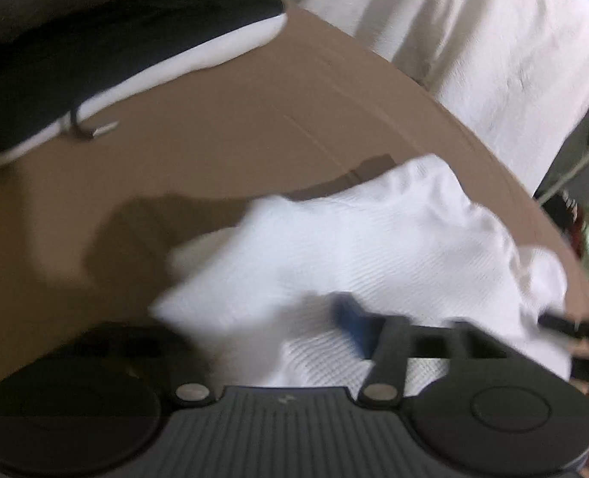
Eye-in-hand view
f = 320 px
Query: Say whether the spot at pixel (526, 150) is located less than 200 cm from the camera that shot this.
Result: Yes
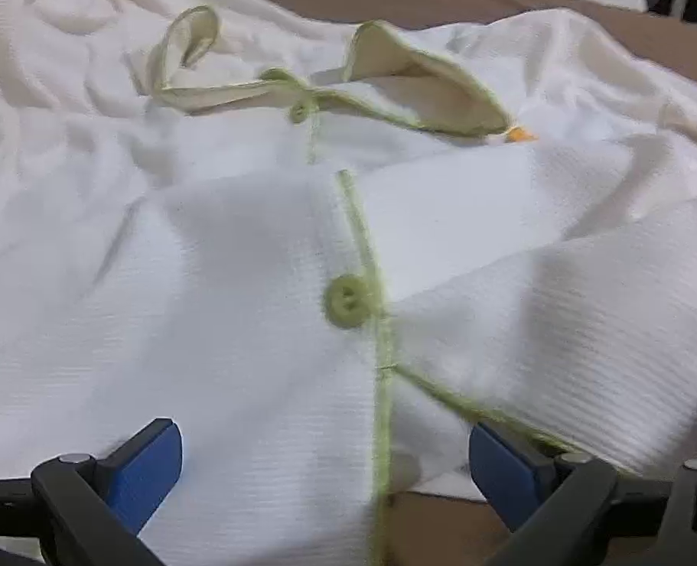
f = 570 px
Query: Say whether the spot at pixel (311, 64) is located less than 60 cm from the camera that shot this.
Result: Yes
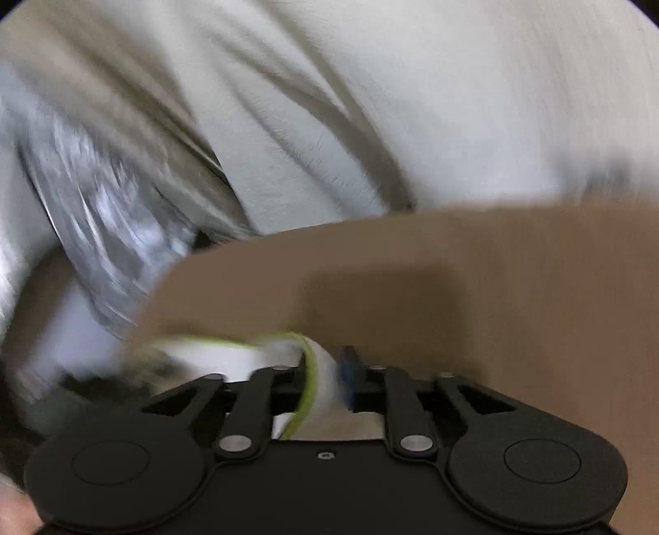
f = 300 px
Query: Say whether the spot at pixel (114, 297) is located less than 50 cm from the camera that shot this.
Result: No
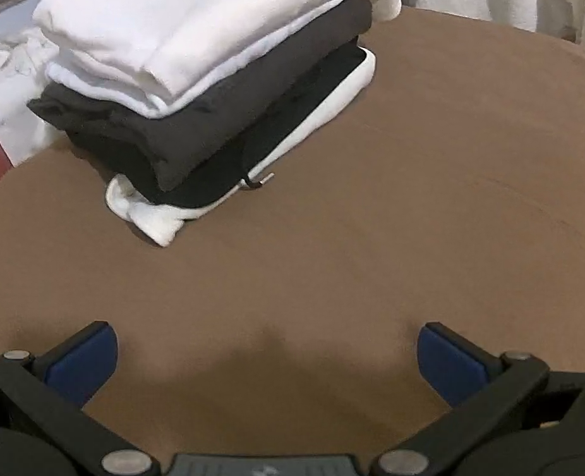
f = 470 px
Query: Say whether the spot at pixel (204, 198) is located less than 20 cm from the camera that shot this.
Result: No
